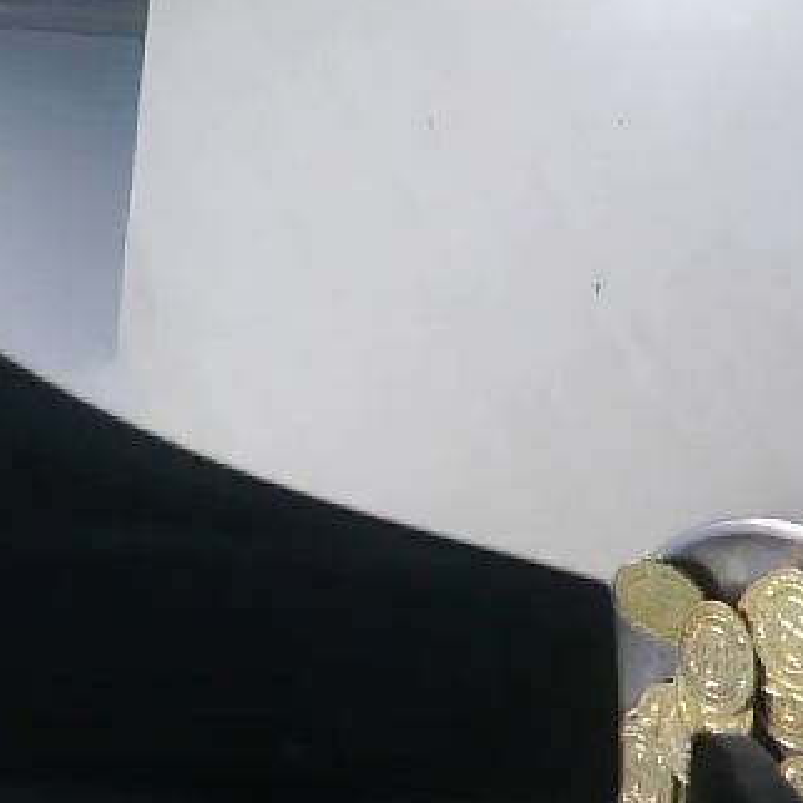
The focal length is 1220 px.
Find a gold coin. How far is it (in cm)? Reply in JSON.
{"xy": [654, 592], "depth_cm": 39.4}
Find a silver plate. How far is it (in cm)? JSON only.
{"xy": [731, 549], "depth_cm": 36.7}
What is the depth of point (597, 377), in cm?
43.6
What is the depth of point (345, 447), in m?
0.641
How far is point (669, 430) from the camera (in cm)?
40.2
